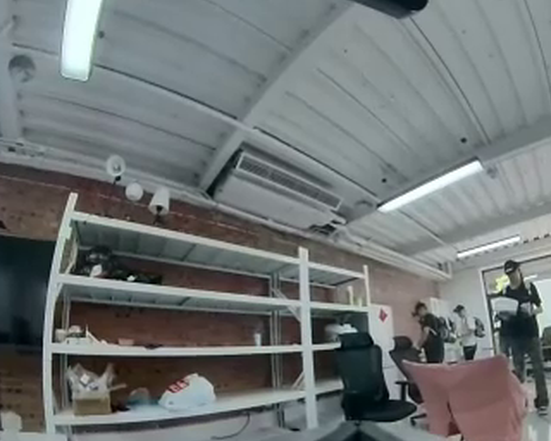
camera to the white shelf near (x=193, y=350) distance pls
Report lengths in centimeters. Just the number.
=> 171.5
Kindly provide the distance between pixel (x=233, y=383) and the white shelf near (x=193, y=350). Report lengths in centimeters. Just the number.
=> 91.8
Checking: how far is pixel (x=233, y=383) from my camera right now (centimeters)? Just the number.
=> 230.8
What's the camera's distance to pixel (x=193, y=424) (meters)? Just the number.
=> 1.888
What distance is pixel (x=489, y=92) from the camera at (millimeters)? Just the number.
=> 1778
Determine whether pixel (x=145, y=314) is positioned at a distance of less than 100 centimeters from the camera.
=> no
